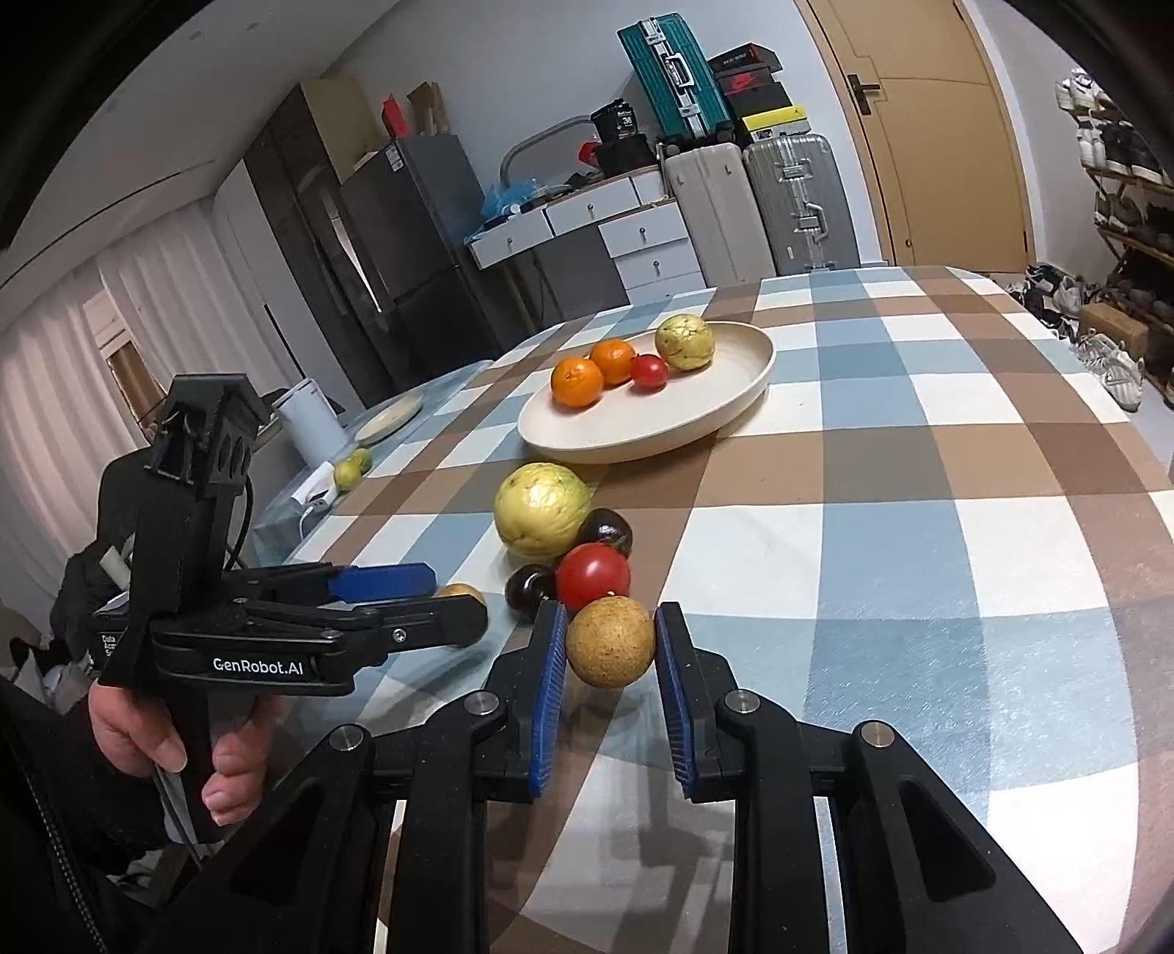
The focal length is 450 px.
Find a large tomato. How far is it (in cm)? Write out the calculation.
Pixel: (593, 571)
Edge pixels: (556, 585), (627, 562)
Apparent size = √((627 − 556)² + (585 − 562)²) = 75 px
Real size ≈ 3.0 cm
Depth = focal length × real size / apparent size = 450 × 3.0 / 75 = 18.0 cm
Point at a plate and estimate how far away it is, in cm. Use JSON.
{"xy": [401, 412], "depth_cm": 97.5}
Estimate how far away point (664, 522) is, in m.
0.23
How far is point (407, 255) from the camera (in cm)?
193.3
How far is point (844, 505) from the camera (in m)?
0.19
